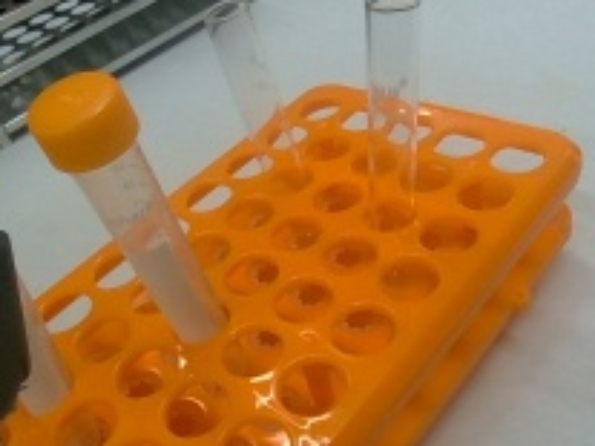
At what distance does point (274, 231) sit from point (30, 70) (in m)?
0.28

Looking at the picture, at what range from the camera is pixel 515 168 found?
247mm

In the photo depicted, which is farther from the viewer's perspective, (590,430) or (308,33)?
(308,33)

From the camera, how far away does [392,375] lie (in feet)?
0.53

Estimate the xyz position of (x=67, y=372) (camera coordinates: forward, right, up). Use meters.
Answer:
(0.178, -0.067, -0.044)

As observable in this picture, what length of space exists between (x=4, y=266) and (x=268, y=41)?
15.79 inches

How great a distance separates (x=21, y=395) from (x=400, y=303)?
11.0cm

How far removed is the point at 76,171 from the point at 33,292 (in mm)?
189

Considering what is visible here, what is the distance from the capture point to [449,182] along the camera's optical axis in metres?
0.22

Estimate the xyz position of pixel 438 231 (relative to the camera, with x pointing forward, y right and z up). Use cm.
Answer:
(20.4, 4.6, -0.3)

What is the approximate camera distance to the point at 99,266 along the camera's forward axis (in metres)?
0.22

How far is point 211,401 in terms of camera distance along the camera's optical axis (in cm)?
17.1

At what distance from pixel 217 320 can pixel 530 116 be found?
21.3 centimetres

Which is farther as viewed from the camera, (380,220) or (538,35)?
(538,35)

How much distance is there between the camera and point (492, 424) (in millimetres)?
198

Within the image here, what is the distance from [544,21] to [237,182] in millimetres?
258

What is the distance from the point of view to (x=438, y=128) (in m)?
0.24

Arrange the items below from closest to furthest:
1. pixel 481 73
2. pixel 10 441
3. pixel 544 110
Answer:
pixel 10 441 → pixel 544 110 → pixel 481 73

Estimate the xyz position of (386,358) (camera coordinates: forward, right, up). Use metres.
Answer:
(0.164, 0.024, -0.036)

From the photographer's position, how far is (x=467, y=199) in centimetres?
21.4

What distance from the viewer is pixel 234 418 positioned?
0.16 meters

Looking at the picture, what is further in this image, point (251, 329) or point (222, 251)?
point (222, 251)

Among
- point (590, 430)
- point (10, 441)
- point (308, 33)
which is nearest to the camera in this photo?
point (10, 441)
